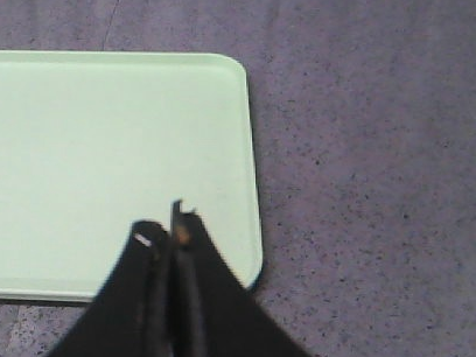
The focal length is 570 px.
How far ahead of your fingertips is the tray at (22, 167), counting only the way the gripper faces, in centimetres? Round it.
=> 28 centimetres
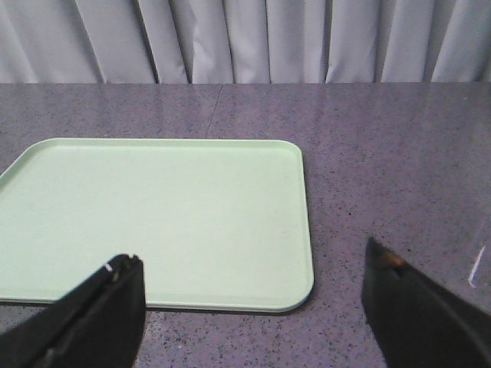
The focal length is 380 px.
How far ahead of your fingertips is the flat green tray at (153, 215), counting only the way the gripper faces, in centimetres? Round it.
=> 28 centimetres
